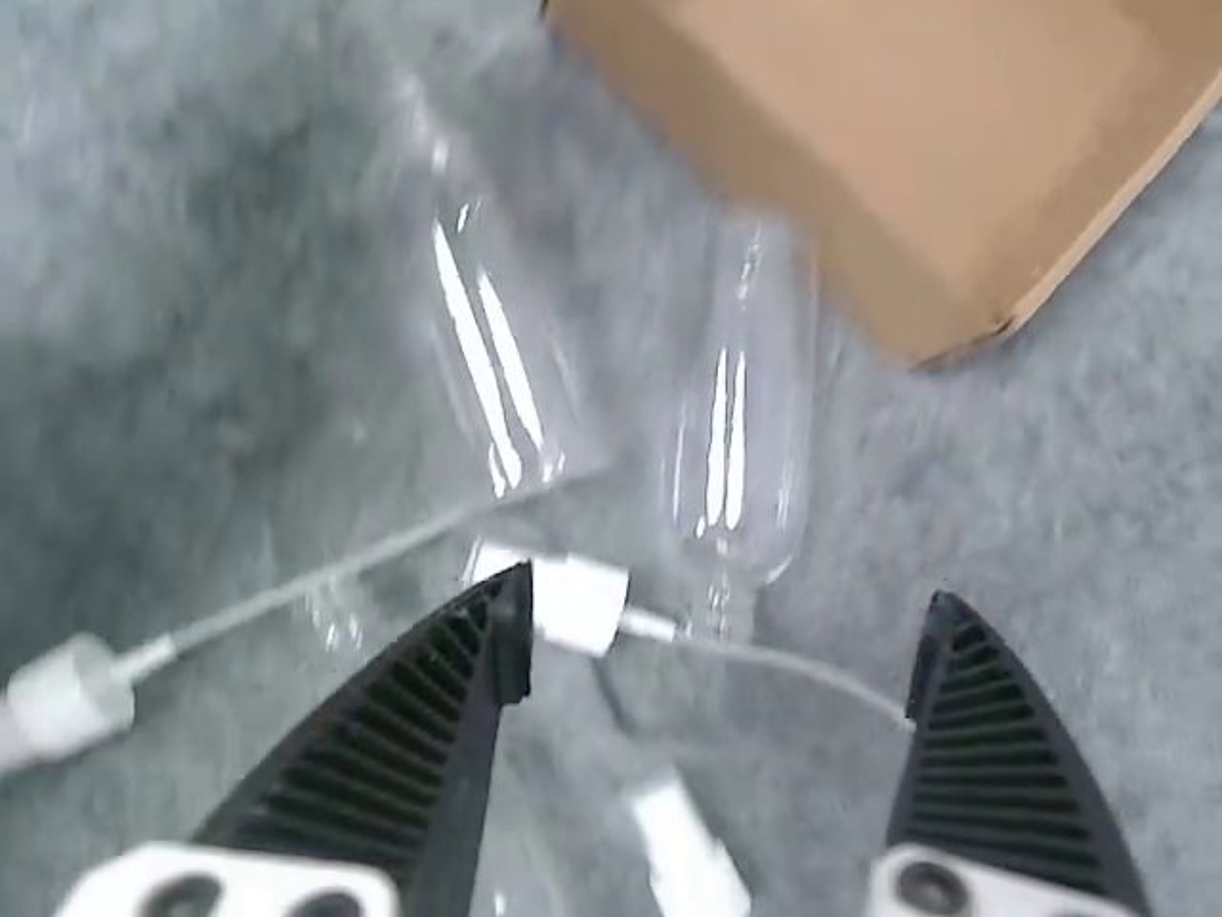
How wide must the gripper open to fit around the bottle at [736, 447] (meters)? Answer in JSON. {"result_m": 0.043}
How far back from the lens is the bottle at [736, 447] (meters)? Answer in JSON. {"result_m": 0.250}
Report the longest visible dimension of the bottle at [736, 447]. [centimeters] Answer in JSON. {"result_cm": 12.3}
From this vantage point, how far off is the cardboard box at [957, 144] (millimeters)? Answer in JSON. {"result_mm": 274}
